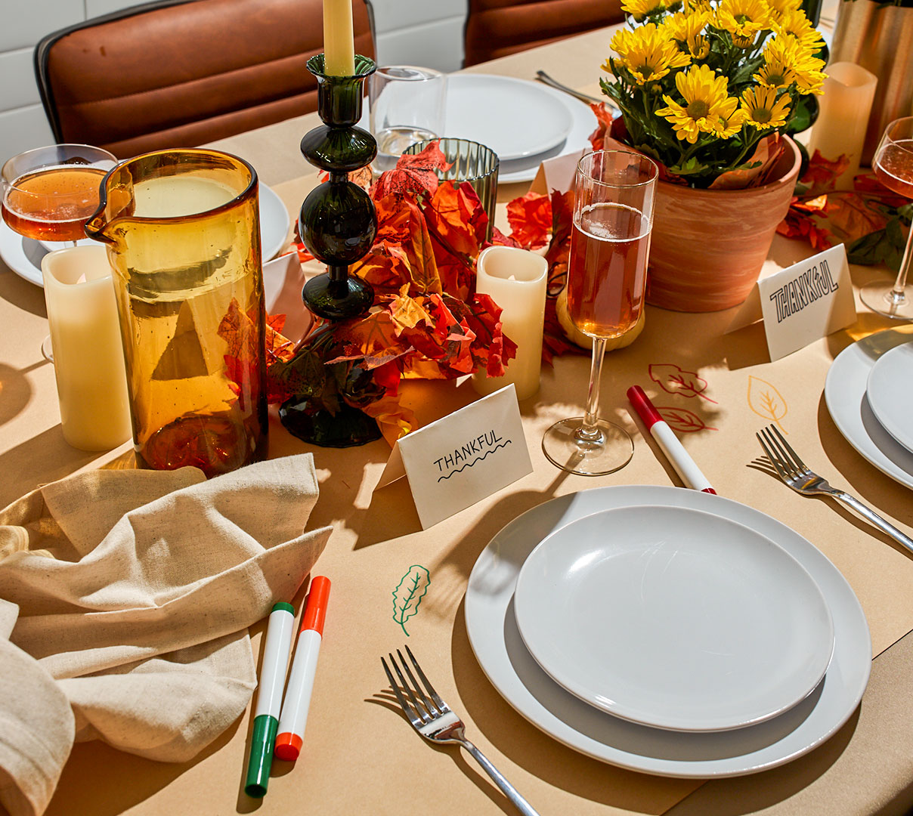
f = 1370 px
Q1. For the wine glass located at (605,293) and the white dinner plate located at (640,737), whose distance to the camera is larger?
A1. wine glass

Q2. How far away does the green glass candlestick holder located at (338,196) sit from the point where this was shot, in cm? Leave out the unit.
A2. 93.9

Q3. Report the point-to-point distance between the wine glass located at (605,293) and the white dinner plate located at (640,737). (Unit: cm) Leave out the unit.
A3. 31.3

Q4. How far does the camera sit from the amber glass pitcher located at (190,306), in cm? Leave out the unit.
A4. 88.8

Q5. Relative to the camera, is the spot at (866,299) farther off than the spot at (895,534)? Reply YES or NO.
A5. YES

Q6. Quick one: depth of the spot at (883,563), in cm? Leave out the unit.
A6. 94.2

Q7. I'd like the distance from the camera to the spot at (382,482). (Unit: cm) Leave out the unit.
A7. 97.9

